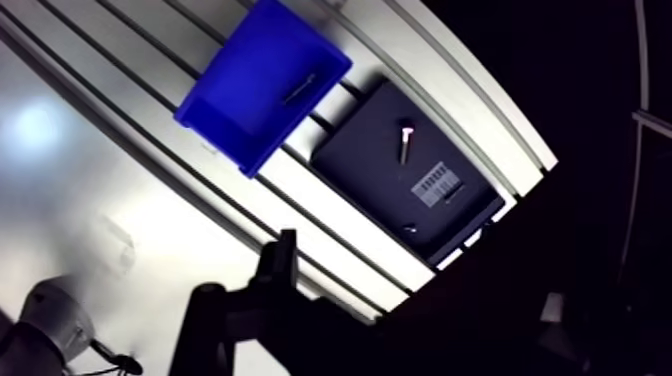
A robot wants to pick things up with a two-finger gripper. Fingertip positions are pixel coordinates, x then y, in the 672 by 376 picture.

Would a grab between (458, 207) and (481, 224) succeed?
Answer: Yes

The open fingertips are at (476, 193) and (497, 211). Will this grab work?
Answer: No

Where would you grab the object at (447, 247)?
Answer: [[443, 219], [474, 242]]

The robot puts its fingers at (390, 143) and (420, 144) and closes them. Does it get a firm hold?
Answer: Yes

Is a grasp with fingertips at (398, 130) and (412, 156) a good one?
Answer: No

